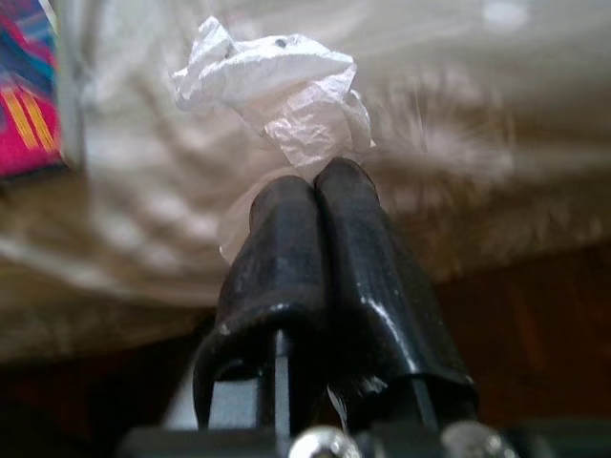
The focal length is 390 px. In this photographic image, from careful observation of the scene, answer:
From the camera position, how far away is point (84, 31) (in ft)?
0.674

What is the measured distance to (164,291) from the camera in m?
0.212

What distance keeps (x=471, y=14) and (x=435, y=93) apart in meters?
0.045

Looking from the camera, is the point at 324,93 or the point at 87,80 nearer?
the point at 324,93

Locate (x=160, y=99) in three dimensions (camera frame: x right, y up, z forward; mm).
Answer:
(-73, 63, 192)

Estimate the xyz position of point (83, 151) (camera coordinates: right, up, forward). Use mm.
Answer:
(-108, 36, 186)

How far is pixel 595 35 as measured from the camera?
0.184m

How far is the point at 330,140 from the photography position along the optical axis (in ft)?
0.325

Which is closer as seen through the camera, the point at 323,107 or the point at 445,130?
the point at 323,107

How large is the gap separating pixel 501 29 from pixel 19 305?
292 millimetres

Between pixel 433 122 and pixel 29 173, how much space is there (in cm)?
19.7

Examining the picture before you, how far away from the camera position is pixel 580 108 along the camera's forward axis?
0.626 feet

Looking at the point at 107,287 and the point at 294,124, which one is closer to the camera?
the point at 294,124

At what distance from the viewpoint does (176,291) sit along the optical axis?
21.3cm

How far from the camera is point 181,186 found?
0.193 meters

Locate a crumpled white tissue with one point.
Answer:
(278, 91)

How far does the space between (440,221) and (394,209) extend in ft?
0.104

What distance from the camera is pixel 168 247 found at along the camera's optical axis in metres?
0.201
